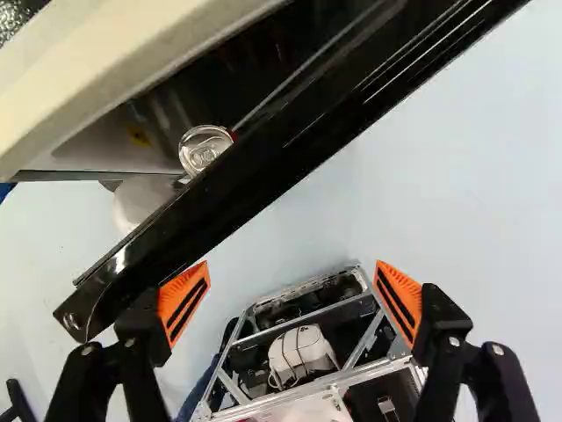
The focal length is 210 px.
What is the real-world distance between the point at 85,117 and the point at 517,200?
1324mm

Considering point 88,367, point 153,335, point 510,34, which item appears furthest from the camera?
point 510,34

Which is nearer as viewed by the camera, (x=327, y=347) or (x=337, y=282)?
(x=327, y=347)

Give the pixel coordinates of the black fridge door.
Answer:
(219,193)

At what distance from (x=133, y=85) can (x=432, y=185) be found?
3.381 feet

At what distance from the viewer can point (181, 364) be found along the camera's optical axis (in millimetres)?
1071

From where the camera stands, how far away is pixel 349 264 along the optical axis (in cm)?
92.9

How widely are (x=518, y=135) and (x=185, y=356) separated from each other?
1.804 metres

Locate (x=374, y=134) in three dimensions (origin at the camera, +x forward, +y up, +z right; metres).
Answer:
(0.862, 0.349, 0.350)

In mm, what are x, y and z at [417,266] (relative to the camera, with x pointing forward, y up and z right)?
(934, -209, 571)

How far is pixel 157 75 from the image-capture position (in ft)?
0.414

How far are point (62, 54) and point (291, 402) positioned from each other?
1.921 ft

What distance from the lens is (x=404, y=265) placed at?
932 mm

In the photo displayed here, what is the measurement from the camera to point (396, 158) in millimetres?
870

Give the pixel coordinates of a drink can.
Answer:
[205,148]

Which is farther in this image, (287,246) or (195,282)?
(287,246)

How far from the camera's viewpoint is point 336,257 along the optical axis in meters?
0.937

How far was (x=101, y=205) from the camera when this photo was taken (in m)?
0.955

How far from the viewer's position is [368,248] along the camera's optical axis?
92.2 cm
